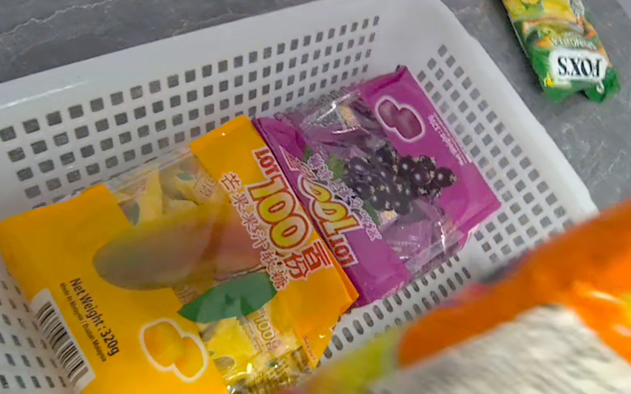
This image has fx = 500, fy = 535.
- the spot at (604, 88) z-depth: 55 centimeters
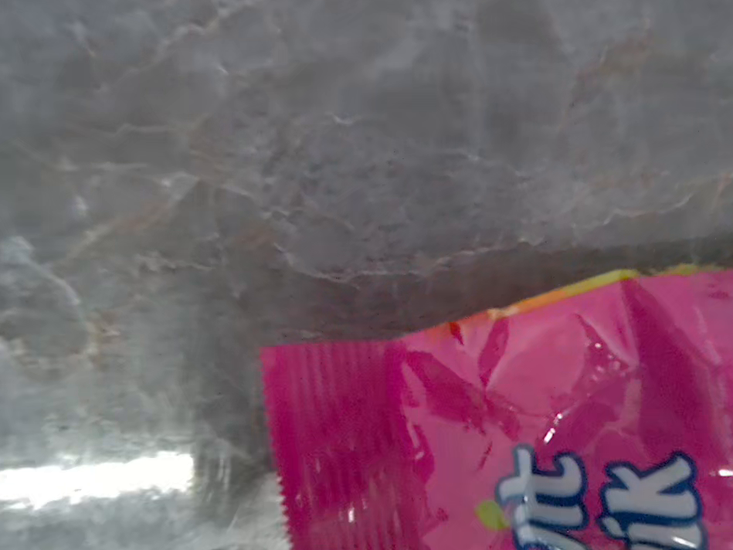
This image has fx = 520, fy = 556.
- the spot at (254, 258) z-depth: 11 centimeters
